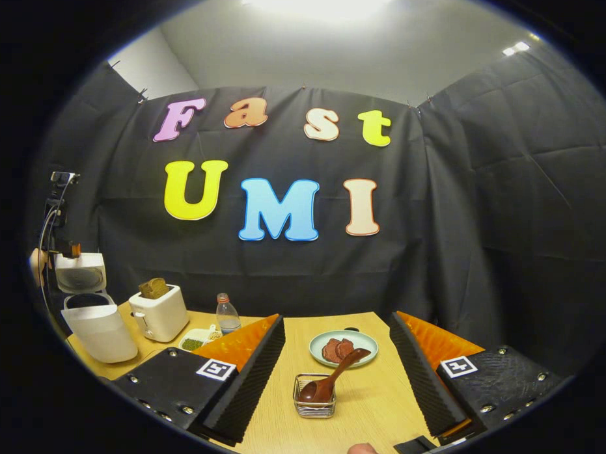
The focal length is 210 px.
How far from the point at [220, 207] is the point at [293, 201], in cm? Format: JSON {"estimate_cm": 33.4}
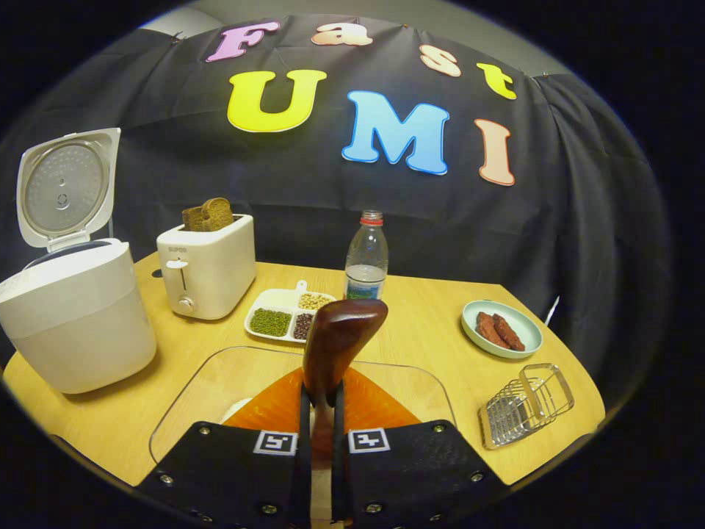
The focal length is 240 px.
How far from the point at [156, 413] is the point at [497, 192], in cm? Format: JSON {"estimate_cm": 107.3}
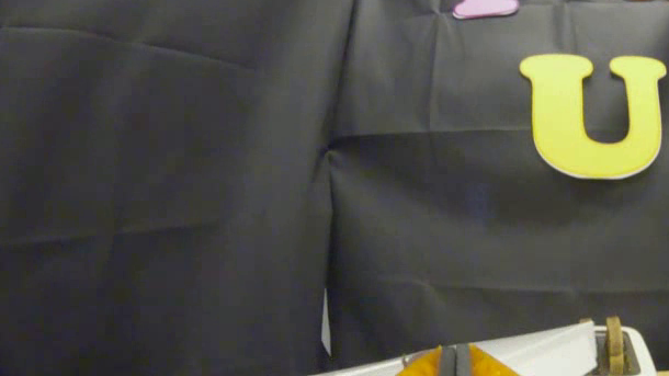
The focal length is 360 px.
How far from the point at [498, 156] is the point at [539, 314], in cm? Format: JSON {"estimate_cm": 42.7}
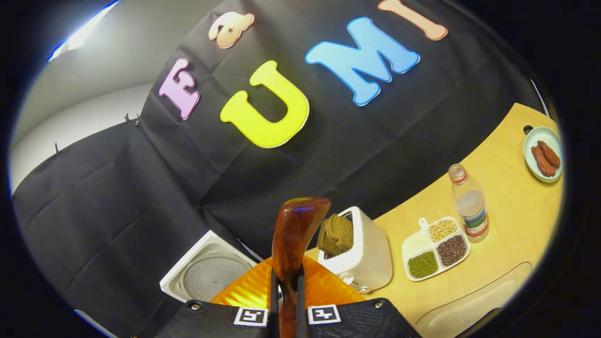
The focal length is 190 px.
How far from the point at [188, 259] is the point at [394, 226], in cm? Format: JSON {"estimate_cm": 57.9}
